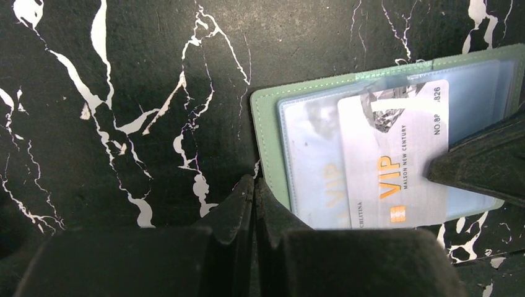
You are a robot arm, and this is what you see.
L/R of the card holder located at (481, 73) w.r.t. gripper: right
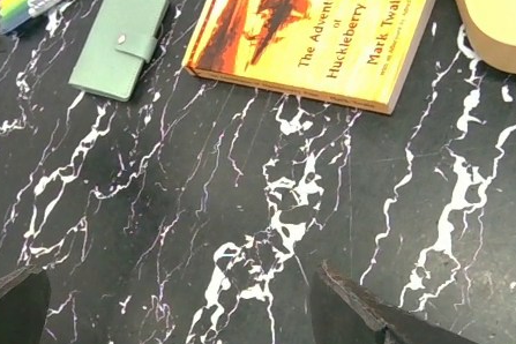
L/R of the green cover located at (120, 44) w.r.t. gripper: left
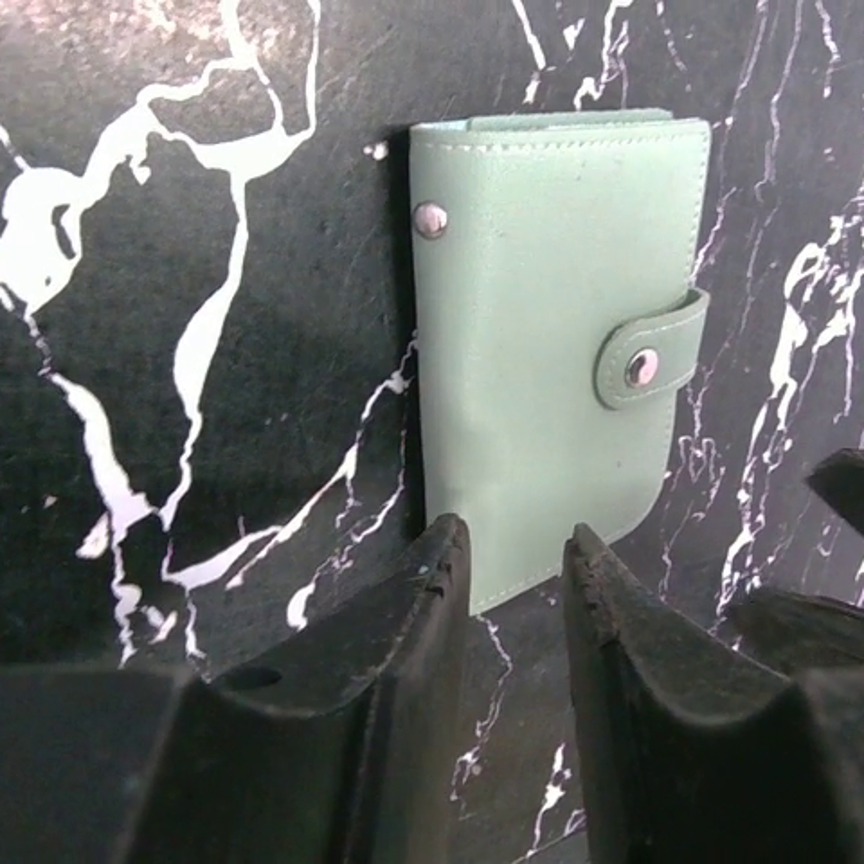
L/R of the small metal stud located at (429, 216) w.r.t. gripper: left
